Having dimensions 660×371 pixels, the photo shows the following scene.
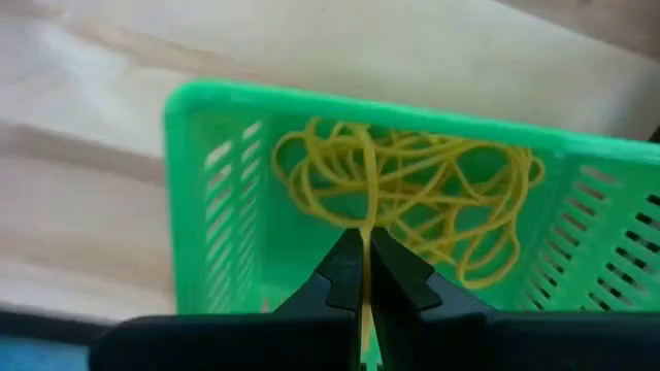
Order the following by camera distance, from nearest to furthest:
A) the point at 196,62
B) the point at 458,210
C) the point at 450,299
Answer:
the point at 450,299
the point at 196,62
the point at 458,210

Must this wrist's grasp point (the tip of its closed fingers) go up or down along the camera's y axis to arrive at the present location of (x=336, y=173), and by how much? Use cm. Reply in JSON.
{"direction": "up", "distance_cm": 2.3}

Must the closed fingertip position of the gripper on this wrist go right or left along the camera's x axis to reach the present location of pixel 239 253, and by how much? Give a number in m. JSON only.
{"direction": "left", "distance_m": 0.046}

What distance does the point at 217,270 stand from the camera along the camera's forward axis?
0.338 ft

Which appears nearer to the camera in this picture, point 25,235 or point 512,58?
point 512,58

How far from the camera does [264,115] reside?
0.119 m

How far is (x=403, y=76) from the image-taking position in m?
0.122

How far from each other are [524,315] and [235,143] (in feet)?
0.282

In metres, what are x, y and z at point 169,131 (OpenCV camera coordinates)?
(-0.034, -0.011, 0.068)

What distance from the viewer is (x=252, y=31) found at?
113 millimetres

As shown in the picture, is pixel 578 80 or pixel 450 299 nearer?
pixel 450 299

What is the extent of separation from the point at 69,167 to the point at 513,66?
0.570 feet

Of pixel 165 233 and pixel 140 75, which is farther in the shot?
pixel 165 233

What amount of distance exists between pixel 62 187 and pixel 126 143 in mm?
35

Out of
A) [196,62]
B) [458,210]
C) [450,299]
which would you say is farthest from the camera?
[458,210]

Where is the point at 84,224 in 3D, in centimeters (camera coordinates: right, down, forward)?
(-10.7, 1.7, 14.1)

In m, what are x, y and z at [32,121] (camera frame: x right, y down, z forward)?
(-0.111, -0.024, 0.122)

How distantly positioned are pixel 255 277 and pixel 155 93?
0.275ft

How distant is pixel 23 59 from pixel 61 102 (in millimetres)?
16

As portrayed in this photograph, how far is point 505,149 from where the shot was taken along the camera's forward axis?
0.426 ft

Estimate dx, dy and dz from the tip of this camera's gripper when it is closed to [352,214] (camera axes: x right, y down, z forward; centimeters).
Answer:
(-0.4, -0.6, 3.2)

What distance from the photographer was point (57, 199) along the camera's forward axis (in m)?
0.136

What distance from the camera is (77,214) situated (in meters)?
0.139

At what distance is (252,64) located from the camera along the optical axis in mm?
118

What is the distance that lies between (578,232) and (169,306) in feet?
0.613

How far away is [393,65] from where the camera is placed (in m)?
0.120

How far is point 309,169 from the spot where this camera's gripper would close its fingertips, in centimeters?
3.9
